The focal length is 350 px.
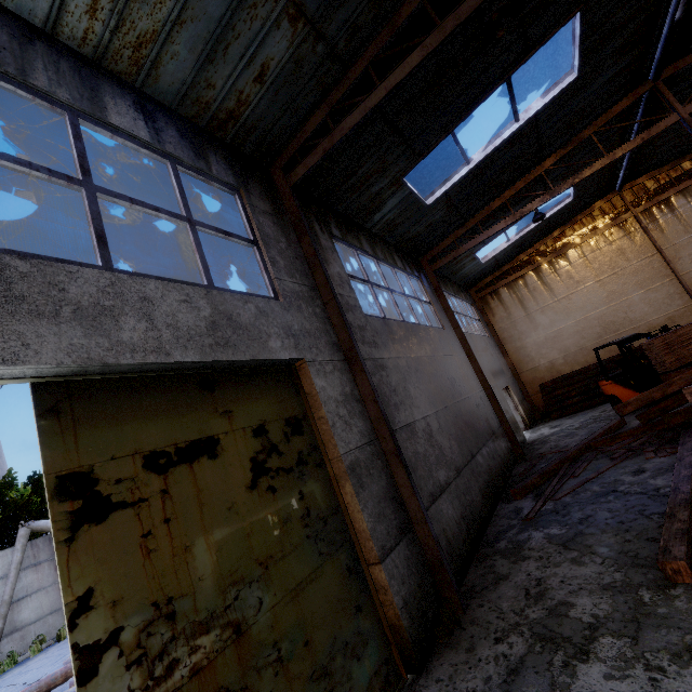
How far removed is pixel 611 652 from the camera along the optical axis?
3.21 m

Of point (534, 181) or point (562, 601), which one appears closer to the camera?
point (562, 601)

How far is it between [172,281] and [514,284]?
62.6 feet

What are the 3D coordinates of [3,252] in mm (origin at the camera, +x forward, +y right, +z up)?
(2588, -2560, 700)

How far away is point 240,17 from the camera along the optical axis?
4469 mm

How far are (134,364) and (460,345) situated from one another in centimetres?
1105

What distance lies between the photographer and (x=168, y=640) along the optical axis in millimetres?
2441

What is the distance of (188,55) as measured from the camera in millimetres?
4566

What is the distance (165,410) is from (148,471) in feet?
1.84

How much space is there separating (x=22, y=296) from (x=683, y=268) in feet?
71.5

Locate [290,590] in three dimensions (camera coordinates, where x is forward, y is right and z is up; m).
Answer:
(3.33, -0.54, -2.36)

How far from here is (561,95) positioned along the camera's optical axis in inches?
343

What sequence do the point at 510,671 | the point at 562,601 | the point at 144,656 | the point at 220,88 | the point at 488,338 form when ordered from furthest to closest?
the point at 488,338 > the point at 220,88 > the point at 562,601 > the point at 510,671 > the point at 144,656

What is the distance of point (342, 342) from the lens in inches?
225

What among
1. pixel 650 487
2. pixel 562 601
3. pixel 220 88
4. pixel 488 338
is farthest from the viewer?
pixel 488 338

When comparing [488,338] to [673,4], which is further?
[488,338]

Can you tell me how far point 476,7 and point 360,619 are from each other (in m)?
7.73

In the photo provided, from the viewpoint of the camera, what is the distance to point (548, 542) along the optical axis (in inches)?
219

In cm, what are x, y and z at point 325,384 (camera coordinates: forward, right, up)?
(492, -28, -55)

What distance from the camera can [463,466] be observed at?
7.52 meters

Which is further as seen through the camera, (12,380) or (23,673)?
(23,673)

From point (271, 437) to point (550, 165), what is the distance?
1235 cm

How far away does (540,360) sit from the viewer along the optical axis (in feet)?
60.0
